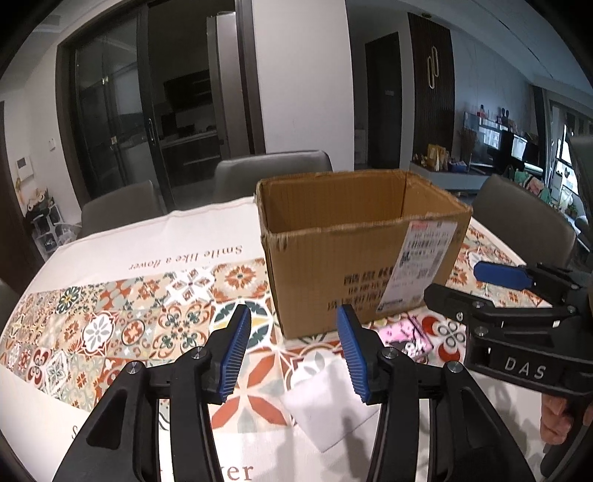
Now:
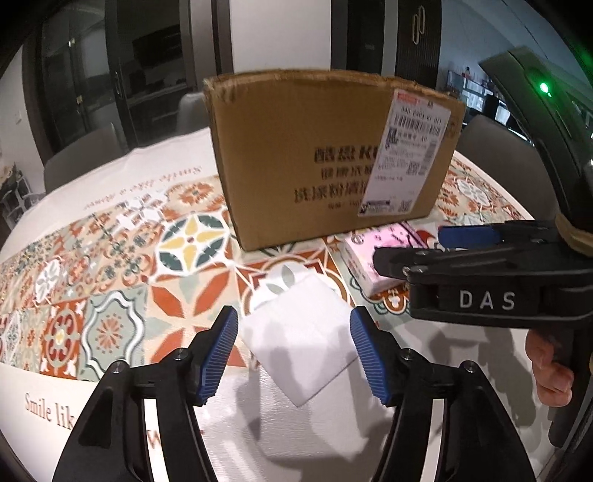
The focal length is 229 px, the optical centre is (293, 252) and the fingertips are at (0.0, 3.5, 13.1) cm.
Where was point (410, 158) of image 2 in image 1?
[420, 267]
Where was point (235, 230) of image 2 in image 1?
[278, 318]
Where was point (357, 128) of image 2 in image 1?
[378, 257]
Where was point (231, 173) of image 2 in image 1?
[281, 292]
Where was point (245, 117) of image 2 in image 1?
[294, 261]
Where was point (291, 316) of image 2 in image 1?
[321, 389]
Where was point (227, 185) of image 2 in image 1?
[277, 296]
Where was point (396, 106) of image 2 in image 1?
[410, 235]
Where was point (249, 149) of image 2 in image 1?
[296, 281]
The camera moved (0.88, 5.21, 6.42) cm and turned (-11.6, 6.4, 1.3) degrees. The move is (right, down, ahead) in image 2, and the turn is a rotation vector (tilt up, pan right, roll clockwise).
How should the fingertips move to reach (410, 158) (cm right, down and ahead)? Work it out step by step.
Match in image 1: (420, 267)
Lens distortion: too large to triangulate
Depth by eye ≈ 17.4 cm
Right of the camera ≈ 10.5 cm
Down from the camera ≈ -8.5 cm
Offset = (right, down, depth) − fingertips = (10.5, -8.5, 17.4) − (0.0, 3.5, 13.1) = (10.5, -12.0, 4.3) cm
Would closing now pinch that exact spot? no
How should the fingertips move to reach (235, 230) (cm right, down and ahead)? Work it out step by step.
Match in image 1: (278, 318)
Lens distortion: too large to triangulate
Depth by eye ≈ 19.2 cm
Right of the camera = (x − centre x) × depth / focal length = (235 − 293) × 19.2 / 229 = -4.9 cm
Down from the camera = (y − centre y) × depth / focal length = (230 − 252) × 19.2 / 229 = -1.8 cm
Offset = (right, down, depth) − fingertips = (-4.9, -1.8, 19.2) − (0.0, 3.5, 13.1) = (-4.9, -5.3, 6.1) cm
Would closing now pinch that exact spot? no
